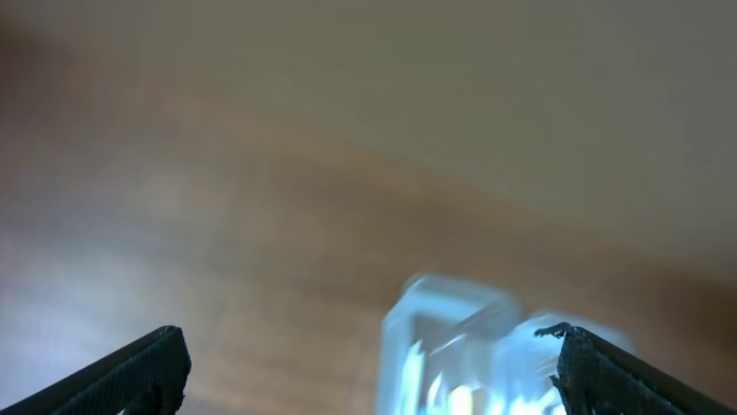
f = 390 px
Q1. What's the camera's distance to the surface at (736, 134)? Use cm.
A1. Approximately 47.5 centimetres.

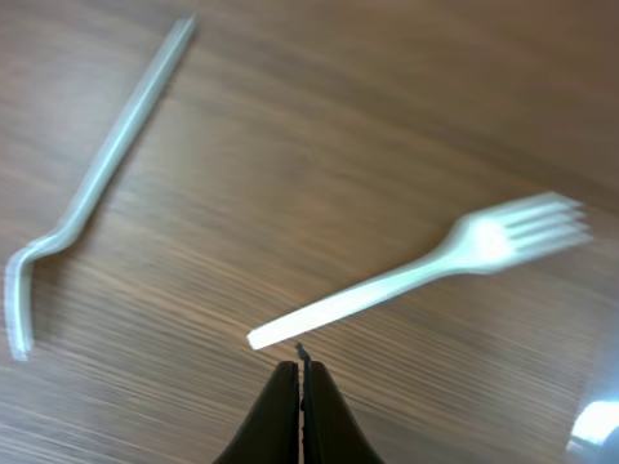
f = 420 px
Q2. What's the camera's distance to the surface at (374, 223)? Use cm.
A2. Approximately 21.3 centimetres.

